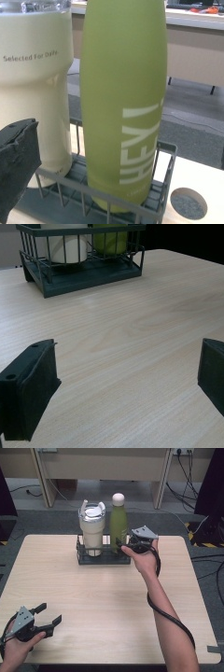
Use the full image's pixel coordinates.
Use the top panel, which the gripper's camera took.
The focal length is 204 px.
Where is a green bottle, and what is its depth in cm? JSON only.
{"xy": [123, 103], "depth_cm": 14.0}
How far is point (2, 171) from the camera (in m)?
0.066
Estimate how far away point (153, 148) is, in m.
0.179
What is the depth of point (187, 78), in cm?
143.5
